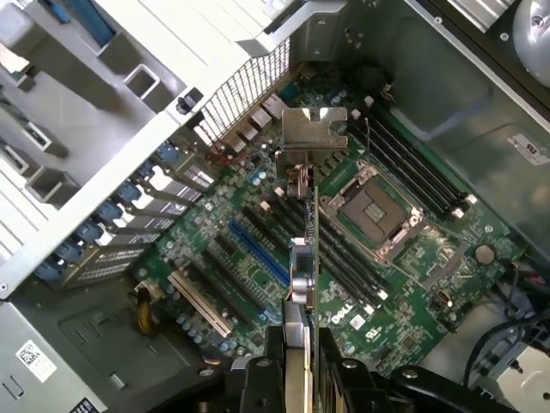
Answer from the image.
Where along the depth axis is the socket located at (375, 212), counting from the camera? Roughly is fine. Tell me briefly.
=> I'd say 0.36 metres.
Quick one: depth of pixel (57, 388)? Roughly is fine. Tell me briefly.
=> Looks like 0.21 metres.
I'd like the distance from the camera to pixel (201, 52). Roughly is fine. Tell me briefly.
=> 0.40 metres or so.
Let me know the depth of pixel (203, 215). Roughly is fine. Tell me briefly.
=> The depth is 0.36 metres.
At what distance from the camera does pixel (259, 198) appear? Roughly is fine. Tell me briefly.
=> It's roughly 0.36 metres from the lens.
